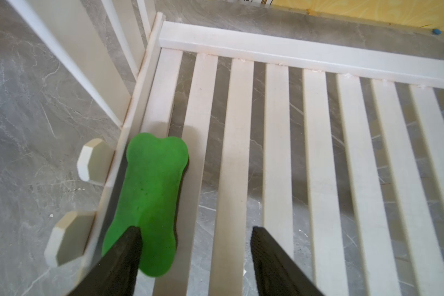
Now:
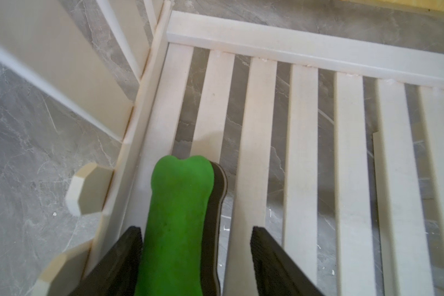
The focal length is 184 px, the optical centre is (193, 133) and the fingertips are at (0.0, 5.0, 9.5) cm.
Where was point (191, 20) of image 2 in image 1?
[180, 28]
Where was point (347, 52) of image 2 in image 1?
[311, 52]
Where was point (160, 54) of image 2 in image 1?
[154, 57]
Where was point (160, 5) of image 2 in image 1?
[153, 17]
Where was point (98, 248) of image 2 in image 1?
[101, 219]
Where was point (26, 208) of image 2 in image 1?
[23, 211]
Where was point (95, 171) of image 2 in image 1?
[101, 144]
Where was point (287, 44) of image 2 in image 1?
[262, 46]
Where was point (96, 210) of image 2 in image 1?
[101, 181]
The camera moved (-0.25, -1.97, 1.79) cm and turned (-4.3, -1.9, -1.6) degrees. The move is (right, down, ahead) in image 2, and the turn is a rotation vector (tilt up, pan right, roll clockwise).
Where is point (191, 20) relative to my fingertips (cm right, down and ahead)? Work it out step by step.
In image 1: (180, 28)
Lens distortion: small, but non-square pixels can throw off triangulation
Estimated depth ≈ 14.1 cm
Right of the camera ≈ -0.1 cm
Down from the camera ≈ -8.1 cm
Offset = (right, down, depth) − fingertips = (-0.1, -8.1, 14.1) − (0.0, 5.0, 9.5) = (-0.1, -13.1, 4.6) cm
Between the fingers? no
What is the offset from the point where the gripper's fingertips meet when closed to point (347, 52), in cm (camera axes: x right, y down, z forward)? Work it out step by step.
In image 1: (311, 52)
Lens distortion: small
With the camera's turn undone = (311, 52) rotated by (4.3, 1.9, 1.6) degrees = (327, 36)
Parallax in x = 327 − 347 = -20 px
Pixels from centre = 327 − 193 = 134 px
Depth = (focal length × move right − pixels from centre × move ahead) / parallax = (184 × (-0.25) − 134 × 1.79) / (-20) = (-46 − 239.86) / (-20) = -285.86 / (-20) = 14.3 cm
Right of the camera ≈ 12.0 cm
Down from the camera ≈ -5.9 cm
Offset = (right, down, depth) − fingertips = (12.0, -5.9, 14.3) − (0.0, 5.0, 9.5) = (12.0, -10.9, 4.8) cm
Between the fingers? no
